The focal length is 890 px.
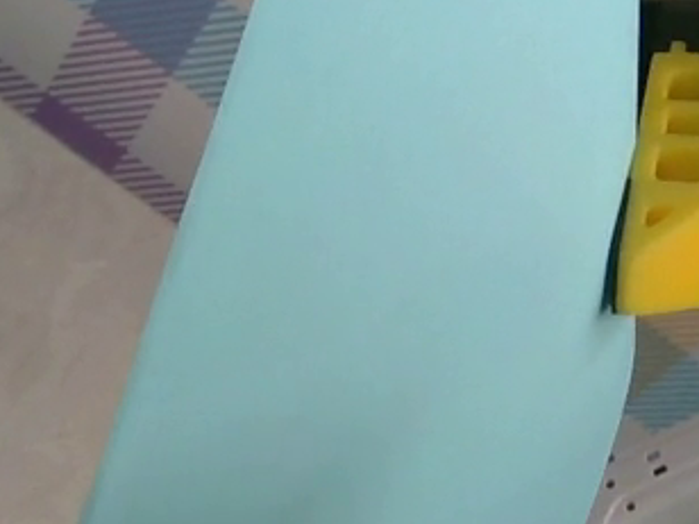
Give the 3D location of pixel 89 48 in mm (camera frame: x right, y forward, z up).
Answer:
(-230, 812, 190)

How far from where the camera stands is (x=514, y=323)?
0.143 meters

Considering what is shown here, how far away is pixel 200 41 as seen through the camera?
78.8 cm

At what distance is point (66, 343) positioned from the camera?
0.609m

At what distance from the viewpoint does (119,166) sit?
859 mm

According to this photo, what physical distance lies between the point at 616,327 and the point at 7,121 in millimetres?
660

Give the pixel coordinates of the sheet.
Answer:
(377, 316)

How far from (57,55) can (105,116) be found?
0.067m

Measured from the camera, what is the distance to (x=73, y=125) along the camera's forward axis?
849mm

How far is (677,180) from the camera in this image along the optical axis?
18.2 centimetres

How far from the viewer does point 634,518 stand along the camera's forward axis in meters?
0.494

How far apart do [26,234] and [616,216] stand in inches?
22.26

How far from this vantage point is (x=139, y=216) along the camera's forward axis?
0.756 m

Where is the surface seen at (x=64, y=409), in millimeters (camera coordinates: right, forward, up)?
(-177, 569, -92)

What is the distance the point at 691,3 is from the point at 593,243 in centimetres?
7.8
